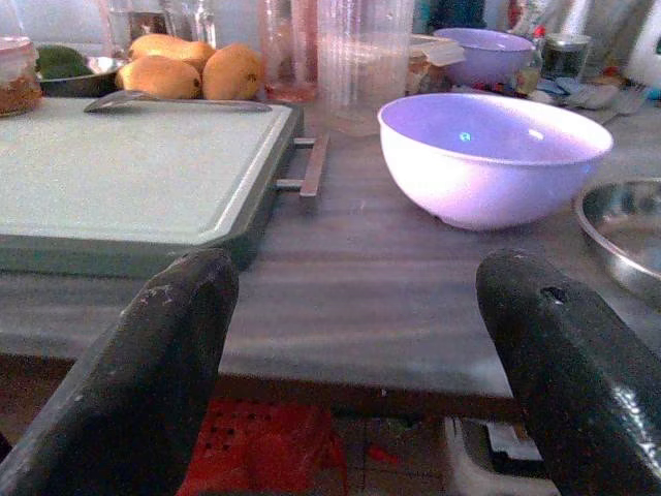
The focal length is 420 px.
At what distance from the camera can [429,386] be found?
0.183 metres

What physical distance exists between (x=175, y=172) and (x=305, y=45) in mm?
282

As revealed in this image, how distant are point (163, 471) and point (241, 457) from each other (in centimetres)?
39.3

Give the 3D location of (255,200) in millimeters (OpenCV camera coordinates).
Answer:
(-49, -31, 261)

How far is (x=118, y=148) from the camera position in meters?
0.330

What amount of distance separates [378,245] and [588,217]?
0.425 feet

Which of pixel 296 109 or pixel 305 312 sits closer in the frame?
pixel 305 312

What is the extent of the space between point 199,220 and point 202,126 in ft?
0.569

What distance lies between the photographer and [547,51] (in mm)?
618

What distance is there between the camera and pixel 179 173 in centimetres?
29.3

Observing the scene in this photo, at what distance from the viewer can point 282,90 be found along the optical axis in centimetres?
51.8

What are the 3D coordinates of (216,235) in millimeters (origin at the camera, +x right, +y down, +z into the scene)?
(-64, -8, 224)

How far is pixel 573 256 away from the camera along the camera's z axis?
0.808 ft

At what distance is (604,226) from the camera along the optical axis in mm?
258

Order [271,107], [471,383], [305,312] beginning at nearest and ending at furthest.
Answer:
[471,383]
[305,312]
[271,107]

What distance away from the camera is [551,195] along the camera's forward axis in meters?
0.225

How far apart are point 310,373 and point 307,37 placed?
1.393ft

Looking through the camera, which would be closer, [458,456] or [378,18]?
[378,18]

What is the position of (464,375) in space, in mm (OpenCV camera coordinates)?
(57, 55, 182)

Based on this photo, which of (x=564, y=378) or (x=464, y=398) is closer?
(x=564, y=378)

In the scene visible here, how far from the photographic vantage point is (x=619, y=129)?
0.457m

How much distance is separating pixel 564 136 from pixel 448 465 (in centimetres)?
64.4

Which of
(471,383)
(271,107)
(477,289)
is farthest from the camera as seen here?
(271,107)
